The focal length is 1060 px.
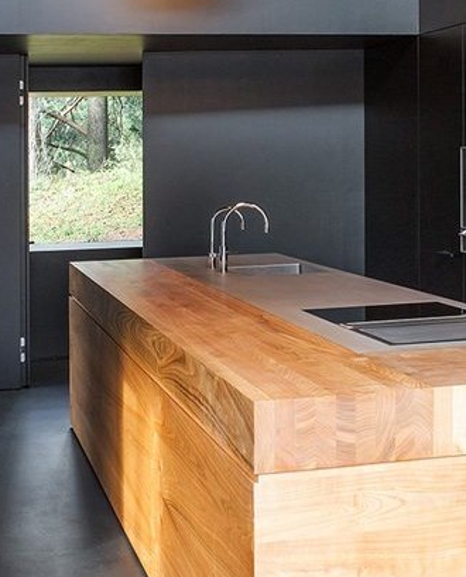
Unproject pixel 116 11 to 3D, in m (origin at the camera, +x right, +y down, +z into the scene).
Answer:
(-0.60, -1.42, 5.33)

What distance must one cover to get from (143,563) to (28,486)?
3.66ft

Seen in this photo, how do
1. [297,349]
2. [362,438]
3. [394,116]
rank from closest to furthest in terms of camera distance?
1. [362,438]
2. [297,349]
3. [394,116]

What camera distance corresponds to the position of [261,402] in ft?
6.93

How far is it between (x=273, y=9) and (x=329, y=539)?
151 inches

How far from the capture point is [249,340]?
2807 mm

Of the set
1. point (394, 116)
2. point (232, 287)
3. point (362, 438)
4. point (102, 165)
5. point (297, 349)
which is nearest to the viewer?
point (362, 438)

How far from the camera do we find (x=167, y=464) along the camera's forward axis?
9.75ft

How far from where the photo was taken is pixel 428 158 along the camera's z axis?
554 cm

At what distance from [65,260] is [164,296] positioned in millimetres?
3603

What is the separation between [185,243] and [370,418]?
4174mm

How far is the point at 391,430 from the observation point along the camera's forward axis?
220cm

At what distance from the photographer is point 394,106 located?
5963 millimetres

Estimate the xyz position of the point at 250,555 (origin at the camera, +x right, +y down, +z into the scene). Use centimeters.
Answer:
(4, 52, 217)

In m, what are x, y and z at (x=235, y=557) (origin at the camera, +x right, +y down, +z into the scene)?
(0.01, 0.55, 2.30)

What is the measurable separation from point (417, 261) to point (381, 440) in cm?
369

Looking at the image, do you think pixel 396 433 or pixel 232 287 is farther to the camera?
pixel 232 287

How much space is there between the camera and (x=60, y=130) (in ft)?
24.9

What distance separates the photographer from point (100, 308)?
4.16 metres

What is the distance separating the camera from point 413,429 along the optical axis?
2.21 meters

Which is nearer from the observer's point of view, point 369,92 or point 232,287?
point 232,287

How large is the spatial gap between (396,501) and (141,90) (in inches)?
185

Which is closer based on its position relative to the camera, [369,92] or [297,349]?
[297,349]
